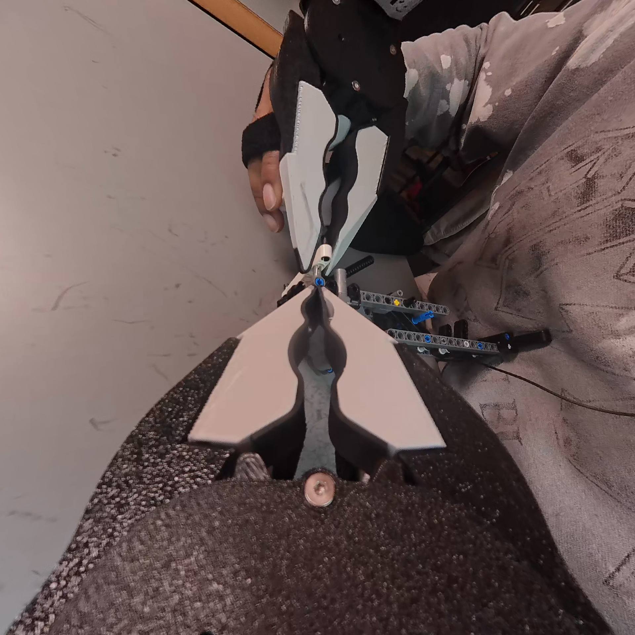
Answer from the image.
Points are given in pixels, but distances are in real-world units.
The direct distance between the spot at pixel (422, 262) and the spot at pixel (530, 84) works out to 0.207 m.
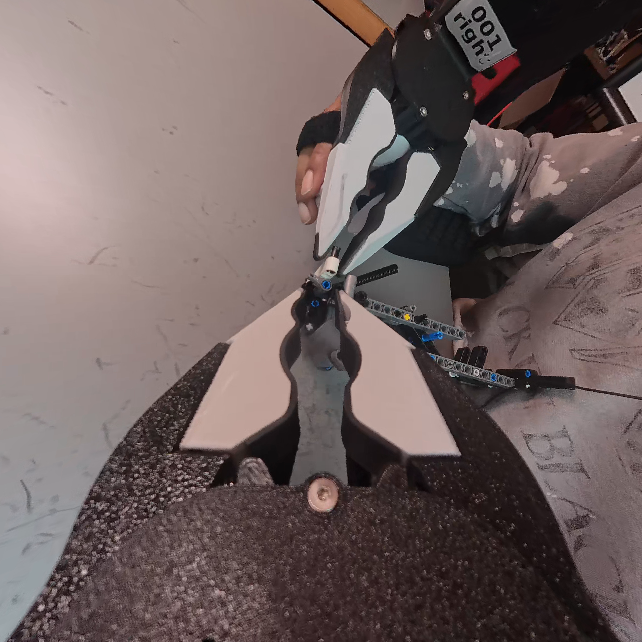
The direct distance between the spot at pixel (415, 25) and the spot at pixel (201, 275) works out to 0.202 m.
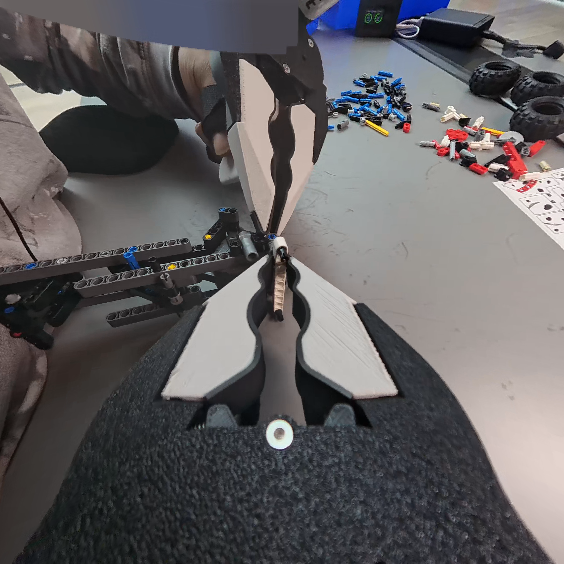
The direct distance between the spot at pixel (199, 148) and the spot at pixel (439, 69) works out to 0.414 m.
